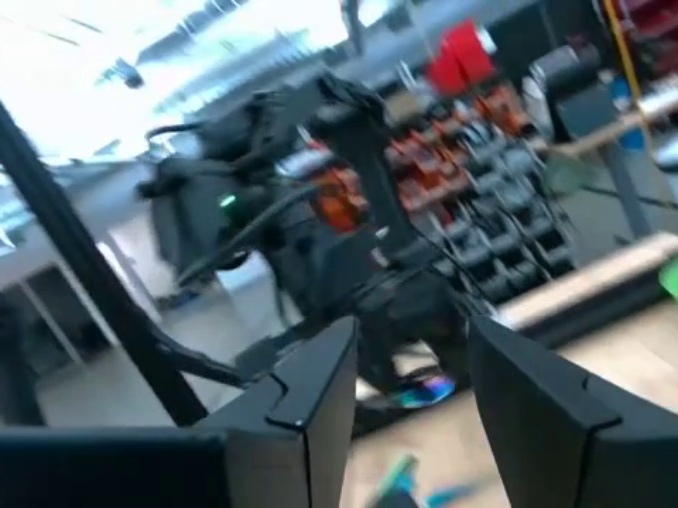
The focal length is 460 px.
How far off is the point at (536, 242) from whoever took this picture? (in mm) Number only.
2158

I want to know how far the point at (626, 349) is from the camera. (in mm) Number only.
508

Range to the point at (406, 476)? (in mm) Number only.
509

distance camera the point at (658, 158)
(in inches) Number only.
71.9

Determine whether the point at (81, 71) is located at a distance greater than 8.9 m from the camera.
no

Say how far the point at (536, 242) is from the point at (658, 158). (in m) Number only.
0.615

